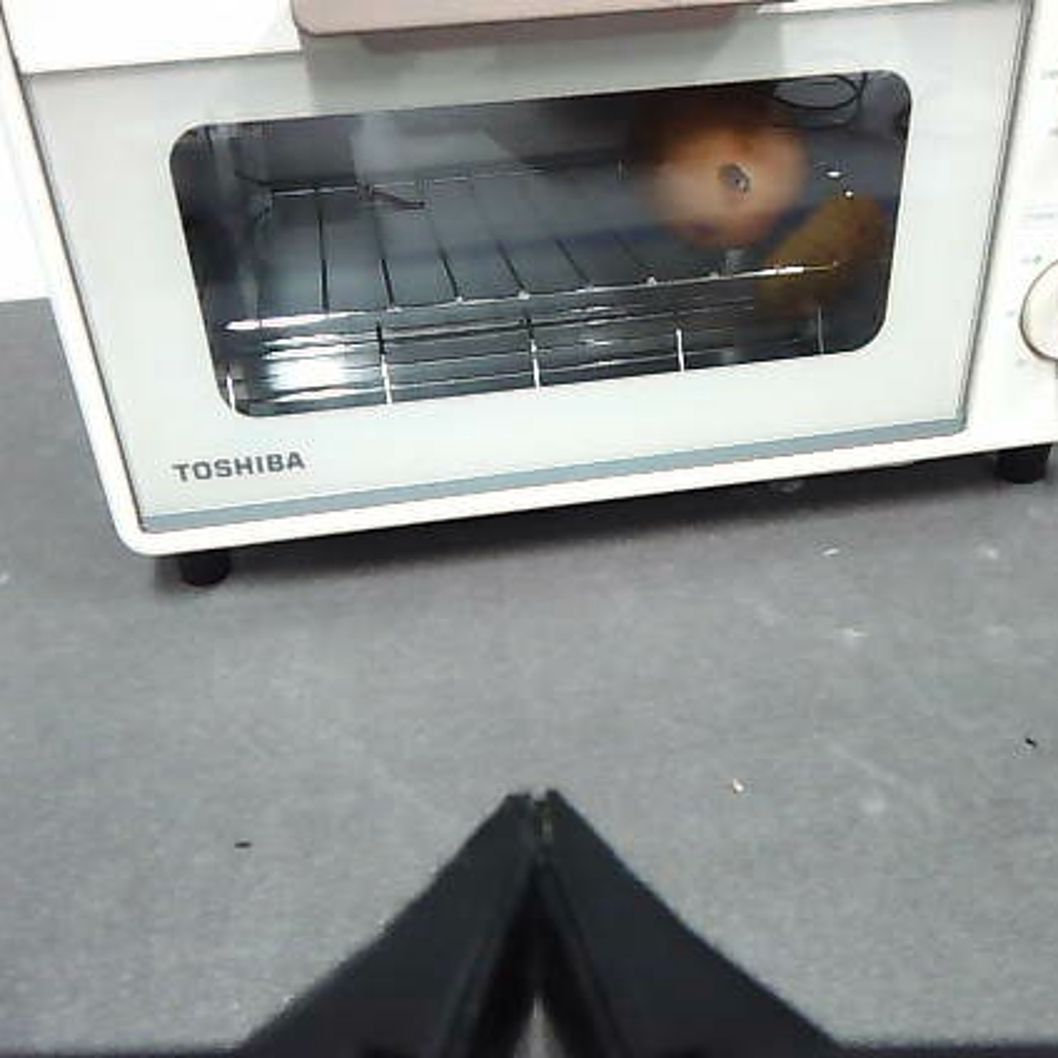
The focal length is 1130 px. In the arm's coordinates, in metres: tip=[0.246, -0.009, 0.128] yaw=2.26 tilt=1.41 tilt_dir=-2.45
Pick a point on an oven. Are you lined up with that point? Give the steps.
Oven: at (944, 223)
Going straight down, the gripper lands: below the image
Error right in the image ~ 0.132 m
Error up in the image ~ 0.283 m
Image right, in the arm's axes = (cos(yaw), sin(yaw)) = (cos(2.26), sin(2.26)) = (-0.636, 0.772)
Image up, in the arm's axes = (-sin(yaw), cos(yaw)) = (-0.772, -0.636)
Move = error right * image right + error up * image up = 0.132 * (-0.636, 0.772) + 0.283 * (-0.772, -0.636) = (-0.302, -0.078) m
Goal = tip + move = (0.246, -0.009) + (-0.302, -0.078) = (-0.056, -0.087) m
Length of the move = sqrt((-0.302)**2 + (-0.078)**2) = 0.312 m
Lined up (within 0.02 m)? 0.312 >= 0.02, so no
